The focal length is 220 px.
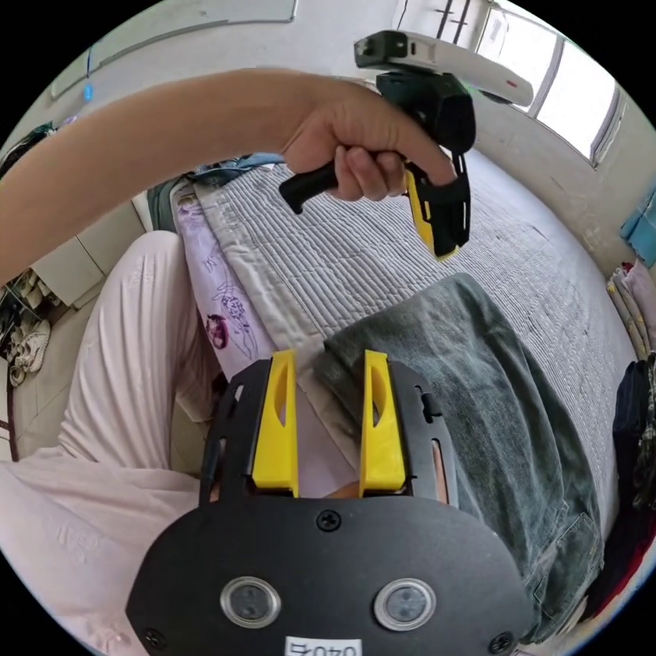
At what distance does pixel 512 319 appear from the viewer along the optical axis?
29.4cm

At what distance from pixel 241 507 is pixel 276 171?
55.1 centimetres

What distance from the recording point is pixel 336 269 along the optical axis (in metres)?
0.279

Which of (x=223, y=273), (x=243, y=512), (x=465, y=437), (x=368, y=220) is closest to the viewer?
(x=243, y=512)

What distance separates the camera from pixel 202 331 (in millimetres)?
413

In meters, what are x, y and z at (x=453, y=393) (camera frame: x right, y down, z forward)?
(0.117, 0.059, 0.179)

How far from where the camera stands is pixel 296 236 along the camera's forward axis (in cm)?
30.4

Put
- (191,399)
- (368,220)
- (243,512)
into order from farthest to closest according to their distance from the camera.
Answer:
(191,399), (368,220), (243,512)

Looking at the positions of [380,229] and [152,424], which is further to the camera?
[380,229]

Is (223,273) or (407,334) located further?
(223,273)

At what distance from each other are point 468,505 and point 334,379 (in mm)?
171

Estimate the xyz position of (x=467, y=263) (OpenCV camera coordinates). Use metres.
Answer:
(0.249, -0.121, 0.343)

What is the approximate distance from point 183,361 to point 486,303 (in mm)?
504

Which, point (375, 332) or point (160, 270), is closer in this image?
point (375, 332)

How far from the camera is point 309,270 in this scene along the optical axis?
27.5 centimetres

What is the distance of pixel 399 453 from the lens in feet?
0.205

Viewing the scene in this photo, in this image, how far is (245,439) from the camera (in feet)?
0.218

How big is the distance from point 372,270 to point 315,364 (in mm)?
147

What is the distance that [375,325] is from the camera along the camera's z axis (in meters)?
0.213

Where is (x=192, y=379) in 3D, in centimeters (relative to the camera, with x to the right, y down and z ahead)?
(-30.2, 10.7, 42.3)

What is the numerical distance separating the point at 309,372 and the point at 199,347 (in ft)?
1.072

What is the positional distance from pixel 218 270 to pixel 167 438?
0.891 ft

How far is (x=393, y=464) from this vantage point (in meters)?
0.059
